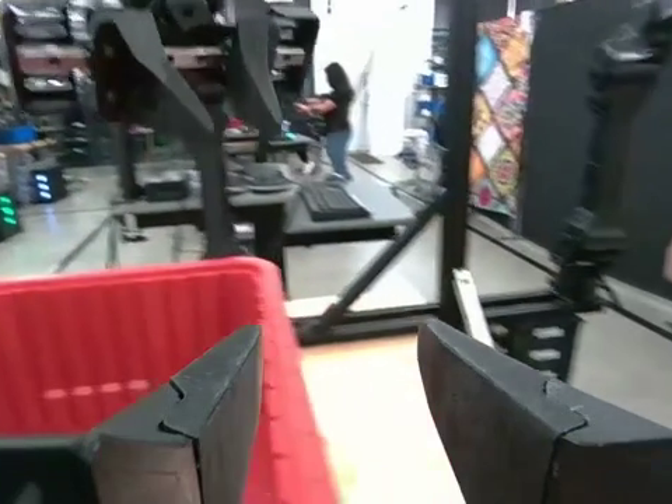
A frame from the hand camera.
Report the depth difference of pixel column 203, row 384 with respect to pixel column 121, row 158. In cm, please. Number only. -102.3
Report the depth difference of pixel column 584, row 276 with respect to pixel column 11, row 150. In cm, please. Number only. -341.0
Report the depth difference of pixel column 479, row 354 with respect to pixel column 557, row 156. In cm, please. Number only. -314.8
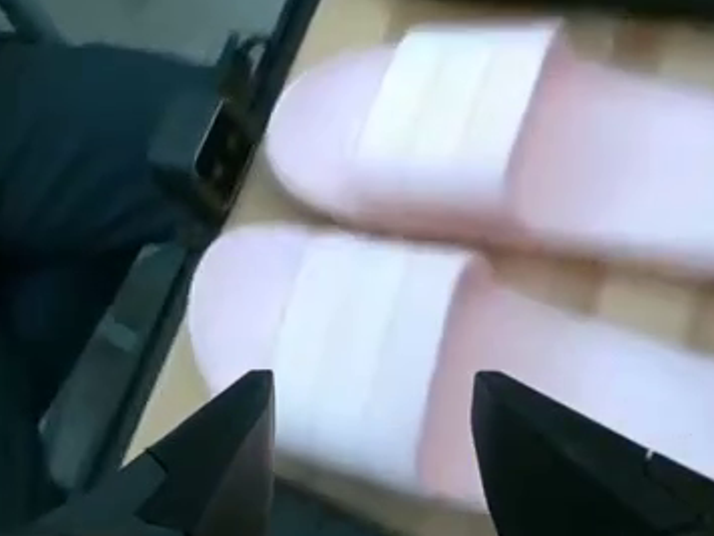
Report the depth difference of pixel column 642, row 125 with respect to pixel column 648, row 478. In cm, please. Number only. 24.8
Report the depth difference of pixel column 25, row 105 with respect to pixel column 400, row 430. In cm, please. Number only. 33.9
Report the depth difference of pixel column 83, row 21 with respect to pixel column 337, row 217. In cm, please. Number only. 113.6
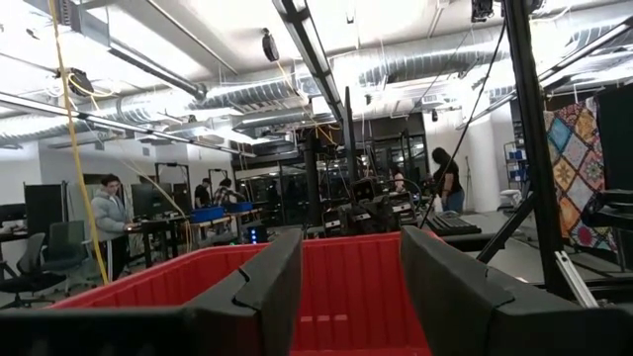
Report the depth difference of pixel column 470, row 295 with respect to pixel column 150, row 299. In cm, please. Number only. -41.4
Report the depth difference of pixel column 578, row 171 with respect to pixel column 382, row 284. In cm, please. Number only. 270.0
